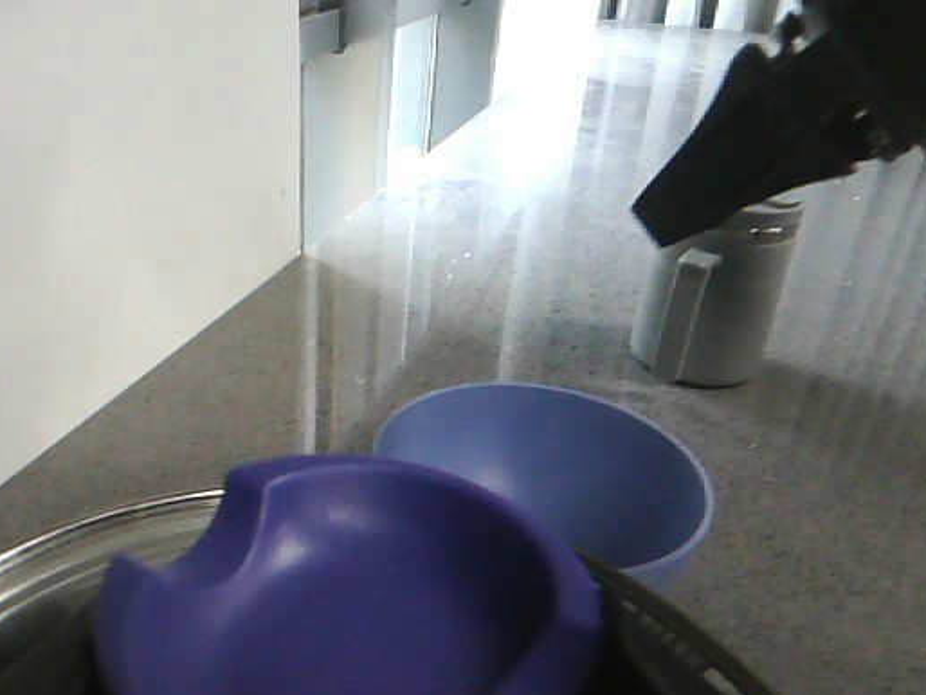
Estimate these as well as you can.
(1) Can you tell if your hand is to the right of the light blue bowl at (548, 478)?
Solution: no
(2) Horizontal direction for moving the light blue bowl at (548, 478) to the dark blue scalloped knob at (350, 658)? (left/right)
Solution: left
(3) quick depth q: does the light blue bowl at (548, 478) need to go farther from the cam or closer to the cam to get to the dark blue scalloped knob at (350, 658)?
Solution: closer
